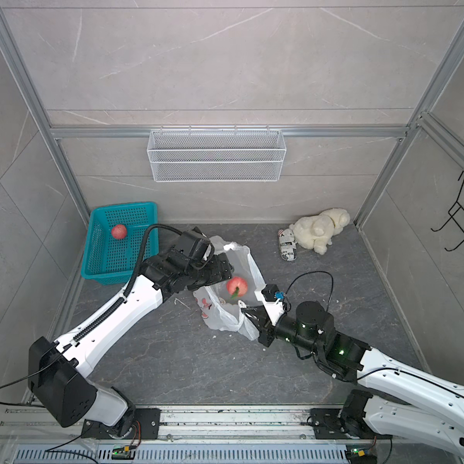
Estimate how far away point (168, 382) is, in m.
0.83
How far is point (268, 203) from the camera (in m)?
1.20
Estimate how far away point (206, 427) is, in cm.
76.1
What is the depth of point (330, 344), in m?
0.58
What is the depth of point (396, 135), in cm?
94.0
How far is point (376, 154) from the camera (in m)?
1.02
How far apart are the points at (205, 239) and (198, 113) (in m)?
0.53
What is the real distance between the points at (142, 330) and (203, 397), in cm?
28.6
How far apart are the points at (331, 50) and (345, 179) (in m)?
0.47
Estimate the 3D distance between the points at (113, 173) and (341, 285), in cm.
94.8
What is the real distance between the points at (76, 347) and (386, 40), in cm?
103.3
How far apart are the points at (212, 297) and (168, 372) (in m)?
0.28
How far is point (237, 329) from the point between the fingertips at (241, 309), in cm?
5.8
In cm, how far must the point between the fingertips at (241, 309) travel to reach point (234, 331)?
6.5
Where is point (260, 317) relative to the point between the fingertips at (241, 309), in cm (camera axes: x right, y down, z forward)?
3.8, 0.5, -6.7
